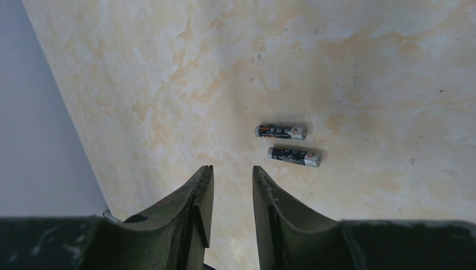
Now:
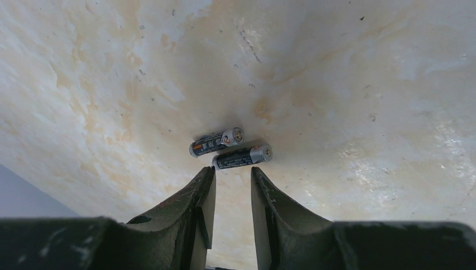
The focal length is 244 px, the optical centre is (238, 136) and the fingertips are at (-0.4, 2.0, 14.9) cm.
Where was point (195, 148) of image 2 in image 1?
[262, 128]
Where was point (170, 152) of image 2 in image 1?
[230, 126]
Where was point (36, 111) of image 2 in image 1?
[138, 46]
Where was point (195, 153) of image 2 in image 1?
[260, 132]
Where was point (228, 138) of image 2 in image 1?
[297, 131]
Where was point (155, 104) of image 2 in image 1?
[251, 83]
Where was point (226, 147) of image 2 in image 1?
[289, 138]
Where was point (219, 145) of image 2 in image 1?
[285, 134]
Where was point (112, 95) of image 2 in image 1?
[219, 63]
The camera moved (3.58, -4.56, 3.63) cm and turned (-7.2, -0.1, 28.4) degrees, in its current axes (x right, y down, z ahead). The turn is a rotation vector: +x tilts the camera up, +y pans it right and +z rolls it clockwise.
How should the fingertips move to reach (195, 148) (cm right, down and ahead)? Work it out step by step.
In image 1: (262, 128)
Lens distortion: small
Corrected for the turn = (262, 128) rotated by (7.2, 0.1, -28.4) degrees = (248, 87)
Shift in y = 87 - 148 = -61 px
Pixels from centre = 87 - 136 = -49 px
Depth = (focal length · move down - pixels from centre · move ahead) / shift = (244 · (-4.56) - (-49) · 3.63) / (-61) = (-1112.64 - (-177.87)) / (-61) = -934.77 / (-61) = 15.3 cm
Right of the camera = (x - centre x) · depth / focal length = (195 - 238) · 15.3 / 244 = -2.7 cm
Down from the camera = (y - centre y) · depth / focal length = (148 - 136) · 15.3 / 244 = 0.8 cm
Offset = (right, down, depth) - fingertips = (-2.7, 0.8, 15.3) - (-0.4, 2.0, 14.9) = (-2.3, -1.2, 0.4) cm
Between the fingers? maybe
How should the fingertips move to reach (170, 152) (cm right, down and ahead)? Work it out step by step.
In image 1: (230, 126)
Lens distortion: small
Corrected for the turn = (230, 126) rotated by (7.2, 0.1, -28.4) degrees = (219, 101)
Shift in y = 101 - 152 = -51 px
Pixels from centre = 101 - 136 = -35 px
Depth = (focal length · move down - pixels from centre · move ahead) / shift = (244 · (-4.56) - (-35) · 3.63) / (-51) = (-1112.64 - (-127.05)) / (-51) = -985.59 / (-51) = 19.3 cm
Right of the camera = (x - centre x) · depth / focal length = (170 - 238) · 19.3 / 244 = -5.4 cm
Down from the camera = (y - centre y) · depth / focal length = (152 - 136) · 19.3 / 244 = 1.3 cm
Offset = (right, down, depth) - fingertips = (-5.4, 1.3, 19.3) - (-0.4, 2.0, 14.9) = (-5.0, -0.7, 4.4) cm
Between the fingers? no
